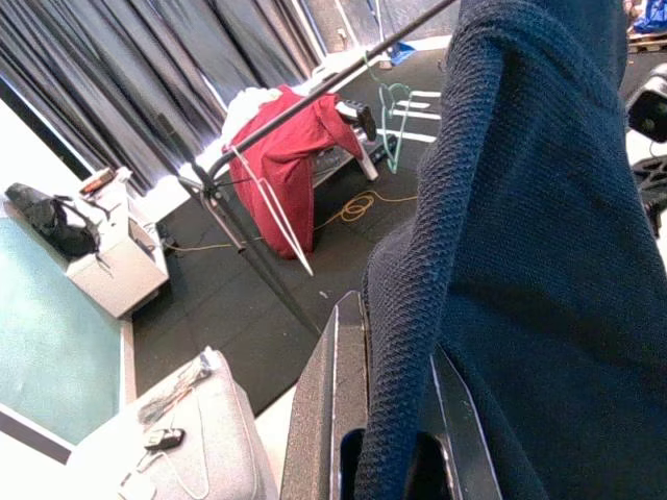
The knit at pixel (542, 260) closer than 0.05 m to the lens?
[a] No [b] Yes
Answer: [a] No
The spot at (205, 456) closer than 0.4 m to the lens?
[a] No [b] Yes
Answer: [a] No
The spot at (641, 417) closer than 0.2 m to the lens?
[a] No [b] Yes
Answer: [b] Yes
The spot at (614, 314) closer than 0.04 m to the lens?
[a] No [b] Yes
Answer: [a] No
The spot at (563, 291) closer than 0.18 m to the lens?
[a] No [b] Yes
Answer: [b] Yes
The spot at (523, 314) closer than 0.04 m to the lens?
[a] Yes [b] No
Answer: [b] No
